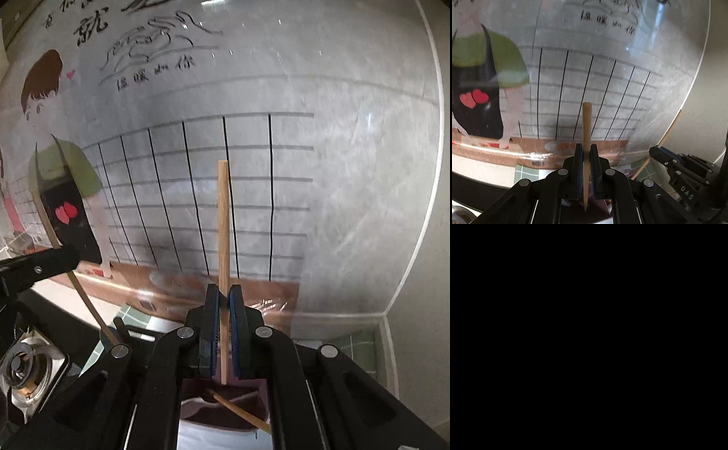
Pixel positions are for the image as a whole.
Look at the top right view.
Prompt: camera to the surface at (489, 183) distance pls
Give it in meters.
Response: roughly 0.214 m

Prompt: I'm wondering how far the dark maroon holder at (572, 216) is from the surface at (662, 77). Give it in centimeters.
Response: roughly 33.3 cm

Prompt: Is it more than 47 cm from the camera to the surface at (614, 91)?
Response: no

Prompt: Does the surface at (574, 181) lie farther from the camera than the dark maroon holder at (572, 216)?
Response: no

